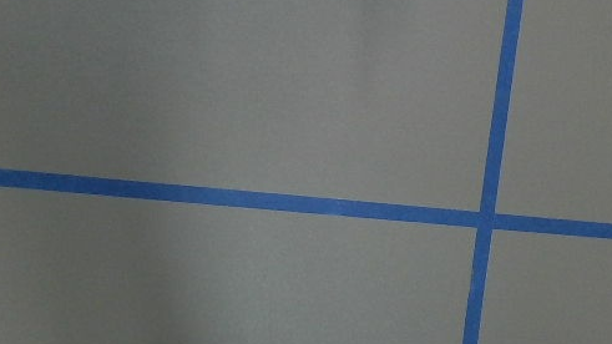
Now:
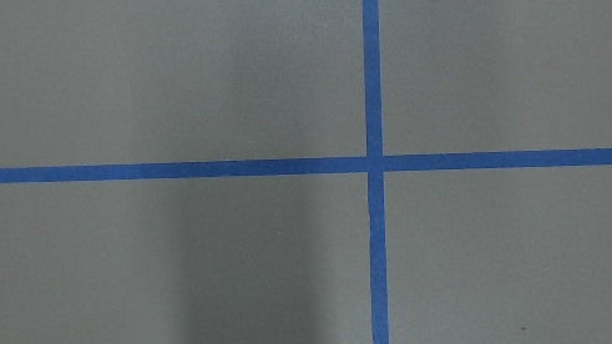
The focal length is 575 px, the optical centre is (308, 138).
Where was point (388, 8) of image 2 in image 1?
[523, 62]
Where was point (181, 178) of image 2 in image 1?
[282, 212]
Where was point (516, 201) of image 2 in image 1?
[606, 271]
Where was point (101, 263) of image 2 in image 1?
[179, 294]
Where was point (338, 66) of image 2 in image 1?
[464, 115]
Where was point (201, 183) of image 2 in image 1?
[303, 219]
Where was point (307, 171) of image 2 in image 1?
[416, 220]
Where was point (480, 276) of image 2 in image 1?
[562, 338]
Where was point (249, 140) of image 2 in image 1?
[362, 180]
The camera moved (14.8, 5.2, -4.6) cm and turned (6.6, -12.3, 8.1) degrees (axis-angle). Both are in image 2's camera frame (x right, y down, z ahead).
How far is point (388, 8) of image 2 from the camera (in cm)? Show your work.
Same point in image 1: (523, 62)
Lens distortion: small
Without the rotation = (523, 62) rotated by (-6.6, 12.3, -8.1) degrees = (664, 82)
Shift in x = 664 − 388 = 276 px
Pixels from centre = 664 − 308 = 356 px
Depth = (focal length × move right − pixels from centre × move ahead) / shift = (575 × 14.8 − 356 × (-4.6)) / 276 = (8510 − (-1637.6)) / 276 = 10147.6 / 276 = 36.8 cm
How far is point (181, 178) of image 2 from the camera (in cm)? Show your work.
Same point in image 1: (282, 212)
Lens distortion: small
Without the rotation = (282, 212) rotated by (-6.6, 12.3, -8.1) degrees = (423, 277)
Shift in x = 423 − 181 = 242 px
Pixels from centre = 423 − 308 = 115 px
Depth = (focal length × move right − pixels from centre × move ahead) / shift = (575 × 14.8 − 115 × (-4.6)) / 242 = (8510 − (-529)) / 242 = 9039 / 242 = 37.4 cm
